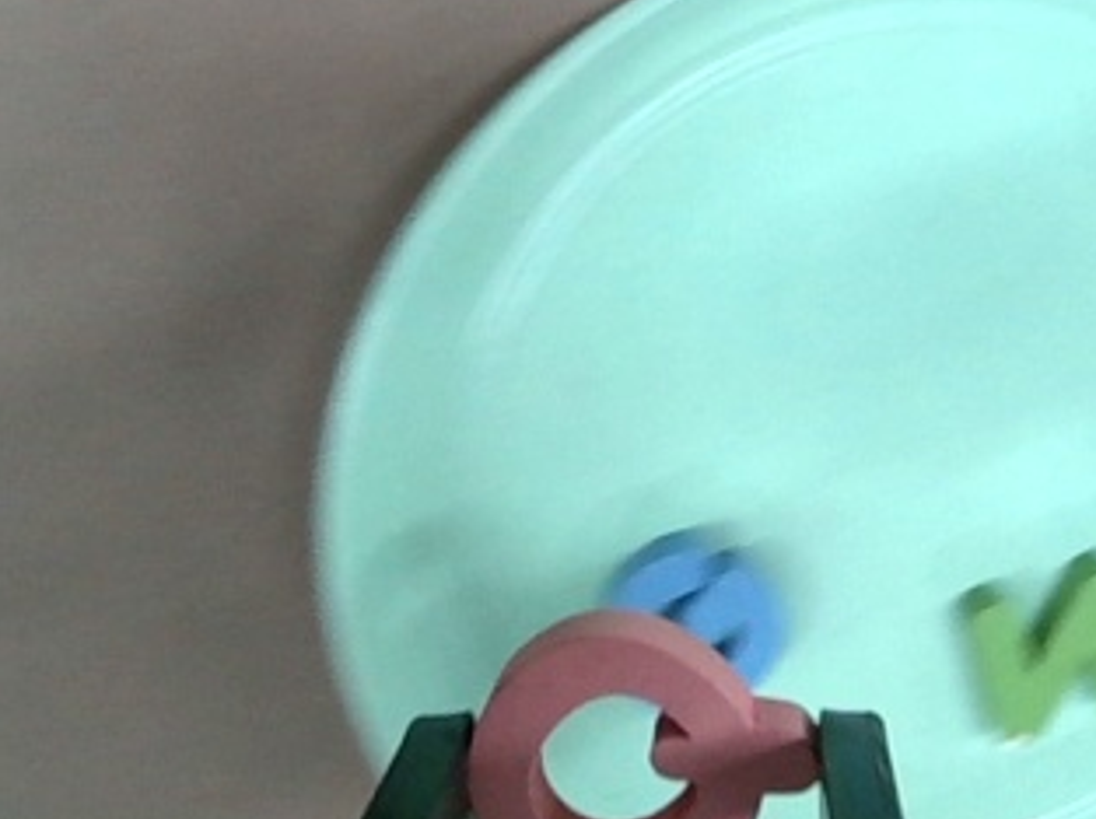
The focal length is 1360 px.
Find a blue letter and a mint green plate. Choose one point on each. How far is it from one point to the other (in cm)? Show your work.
Blue letter: pixel (698, 579), depth ≈ 23.0 cm
Mint green plate: pixel (1010, 246), depth ≈ 22.6 cm
Offset in the image plane ≈ 7.7 cm
Depth offset = 23.0 - 22.6 = 0.4 cm
Total distance = sqrt(offset in the image plane^2 + depth offset^2) = sqrt(7.7^2 + 0.4^2) = 7.7 cm
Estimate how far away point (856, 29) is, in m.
0.211
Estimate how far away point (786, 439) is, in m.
0.232
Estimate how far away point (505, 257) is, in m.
0.211
